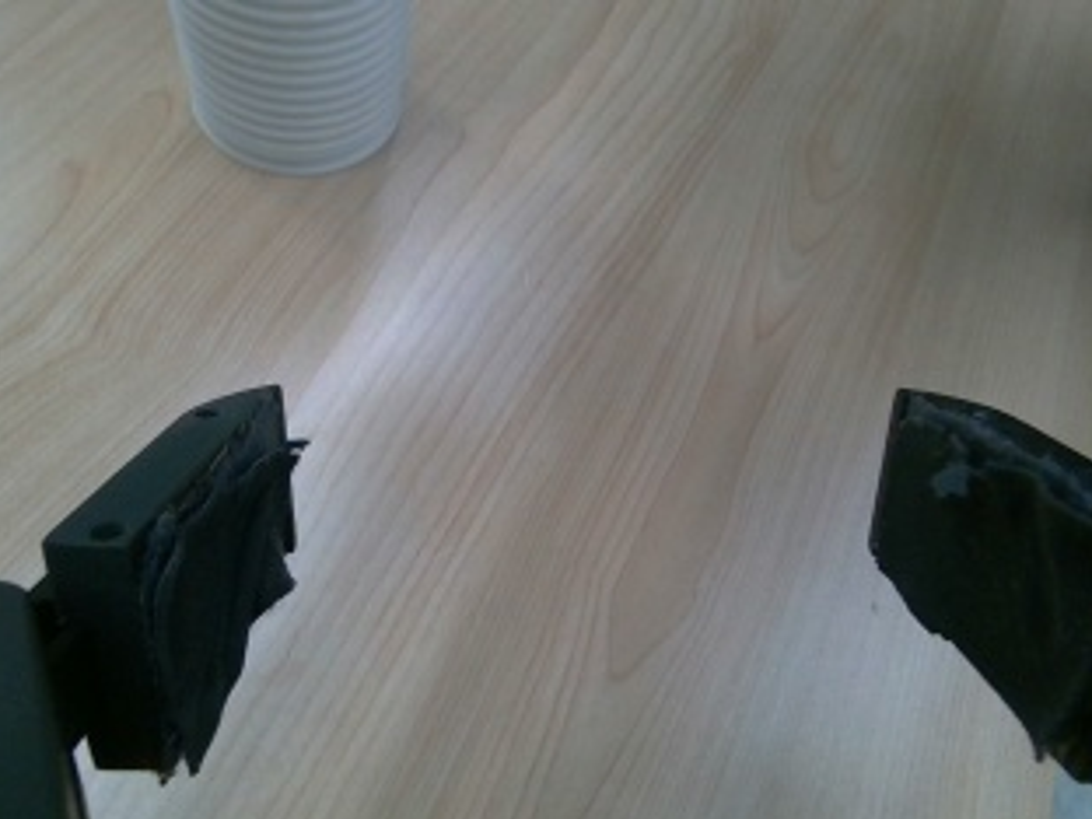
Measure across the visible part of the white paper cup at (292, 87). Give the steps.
Actual size ≈ 6.8 cm
Opposite edges: (190, 87), (404, 87)
Size in pixels = 404 - 190 = 214 px
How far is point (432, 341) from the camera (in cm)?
23.7
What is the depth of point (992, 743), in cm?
21.3
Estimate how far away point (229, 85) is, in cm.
22.8
